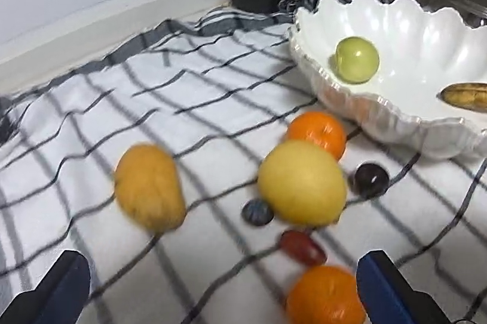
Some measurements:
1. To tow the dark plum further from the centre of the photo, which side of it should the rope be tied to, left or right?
right
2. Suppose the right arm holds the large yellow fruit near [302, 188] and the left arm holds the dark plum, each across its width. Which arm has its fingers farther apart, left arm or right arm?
right arm
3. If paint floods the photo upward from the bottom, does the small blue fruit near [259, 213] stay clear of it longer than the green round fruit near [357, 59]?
no
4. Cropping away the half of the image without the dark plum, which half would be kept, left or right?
right
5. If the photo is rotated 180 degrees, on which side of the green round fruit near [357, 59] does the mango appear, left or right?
right
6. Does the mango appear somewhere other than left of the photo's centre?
no
